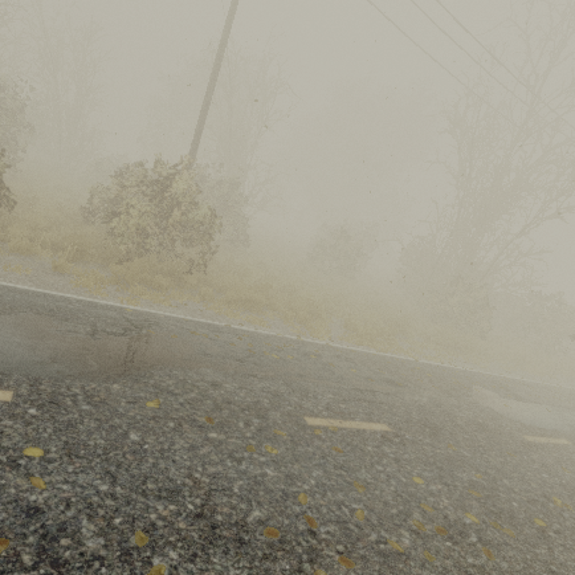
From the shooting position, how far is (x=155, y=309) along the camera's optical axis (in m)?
8.45

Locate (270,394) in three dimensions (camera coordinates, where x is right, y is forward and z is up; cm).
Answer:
(-26, 600, -154)

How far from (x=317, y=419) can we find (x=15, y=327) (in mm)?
4165

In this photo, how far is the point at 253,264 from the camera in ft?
55.4

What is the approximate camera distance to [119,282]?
9.39m

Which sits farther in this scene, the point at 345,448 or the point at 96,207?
the point at 96,207

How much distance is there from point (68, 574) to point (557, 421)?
426 inches

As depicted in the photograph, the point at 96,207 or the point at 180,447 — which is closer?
the point at 180,447

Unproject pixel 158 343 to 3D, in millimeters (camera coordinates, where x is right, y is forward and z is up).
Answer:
(-2006, 6322, -879)

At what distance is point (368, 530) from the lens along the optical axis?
3989 millimetres

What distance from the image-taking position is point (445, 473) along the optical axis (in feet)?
18.6

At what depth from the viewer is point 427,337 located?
15.9m

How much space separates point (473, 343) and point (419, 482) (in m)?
11.9

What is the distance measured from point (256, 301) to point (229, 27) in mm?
9272

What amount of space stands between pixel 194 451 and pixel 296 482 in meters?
1.08

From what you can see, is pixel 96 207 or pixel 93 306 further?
pixel 96 207

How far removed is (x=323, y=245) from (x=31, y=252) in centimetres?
1546

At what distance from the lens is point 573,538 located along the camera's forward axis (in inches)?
210

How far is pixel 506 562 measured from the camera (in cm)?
438

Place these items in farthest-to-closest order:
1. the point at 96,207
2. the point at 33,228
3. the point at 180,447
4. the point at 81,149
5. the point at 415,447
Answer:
the point at 81,149 > the point at 96,207 > the point at 33,228 > the point at 415,447 > the point at 180,447

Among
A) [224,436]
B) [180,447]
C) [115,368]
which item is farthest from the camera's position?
[115,368]

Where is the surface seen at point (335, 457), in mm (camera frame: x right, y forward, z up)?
(550, 4990, -2019)
